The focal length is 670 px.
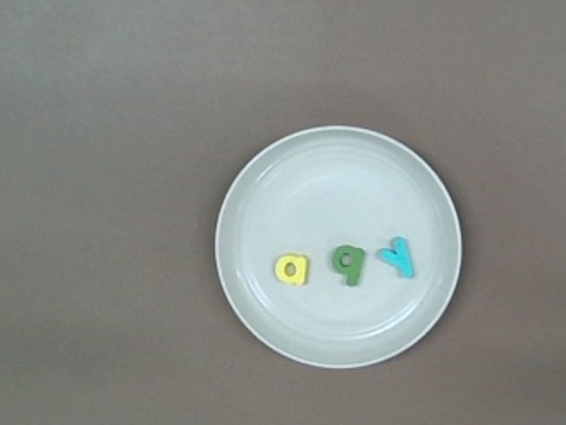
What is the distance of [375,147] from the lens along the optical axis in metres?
0.531

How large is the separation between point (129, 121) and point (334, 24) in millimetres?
187

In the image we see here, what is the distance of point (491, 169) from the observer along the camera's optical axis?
0.527 m

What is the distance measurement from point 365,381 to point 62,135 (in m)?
0.329

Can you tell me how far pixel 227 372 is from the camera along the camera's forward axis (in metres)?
0.594

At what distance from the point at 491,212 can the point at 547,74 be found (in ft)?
0.393

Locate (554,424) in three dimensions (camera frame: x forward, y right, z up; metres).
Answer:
(0.545, 0.234, -0.184)

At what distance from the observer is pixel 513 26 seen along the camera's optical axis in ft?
1.669

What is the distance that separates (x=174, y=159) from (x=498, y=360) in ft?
1.055

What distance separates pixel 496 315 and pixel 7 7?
47.6cm

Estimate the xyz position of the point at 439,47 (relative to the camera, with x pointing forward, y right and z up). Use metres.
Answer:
(0.522, 0.125, 0.132)

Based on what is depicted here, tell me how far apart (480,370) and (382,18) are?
0.305 metres

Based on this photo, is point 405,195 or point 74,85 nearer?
point 405,195

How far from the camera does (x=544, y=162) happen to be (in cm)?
51.8

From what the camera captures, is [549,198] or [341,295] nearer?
[549,198]

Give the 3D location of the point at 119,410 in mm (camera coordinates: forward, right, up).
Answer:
(617, -143, -176)

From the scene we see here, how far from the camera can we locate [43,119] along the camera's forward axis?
0.590m

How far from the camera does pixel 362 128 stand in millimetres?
542

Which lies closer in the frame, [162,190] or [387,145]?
[387,145]

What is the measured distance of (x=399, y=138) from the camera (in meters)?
0.538

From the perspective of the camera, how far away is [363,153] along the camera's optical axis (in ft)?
1.760
